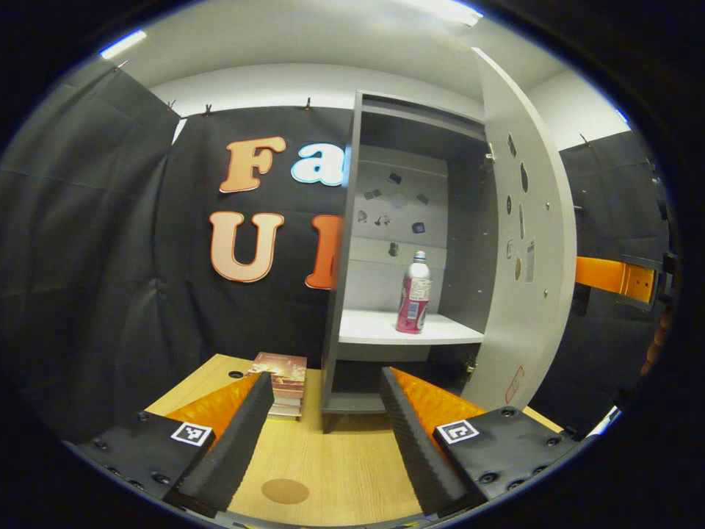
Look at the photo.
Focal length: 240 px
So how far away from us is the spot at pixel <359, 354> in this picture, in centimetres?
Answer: 70.5 centimetres
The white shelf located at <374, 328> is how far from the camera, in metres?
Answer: 0.509 metres
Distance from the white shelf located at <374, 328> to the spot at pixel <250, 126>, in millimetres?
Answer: 1101 millimetres
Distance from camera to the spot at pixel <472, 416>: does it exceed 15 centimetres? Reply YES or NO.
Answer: NO
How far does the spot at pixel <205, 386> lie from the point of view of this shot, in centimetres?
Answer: 55.9 centimetres
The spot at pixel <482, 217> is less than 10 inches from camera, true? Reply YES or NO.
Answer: NO
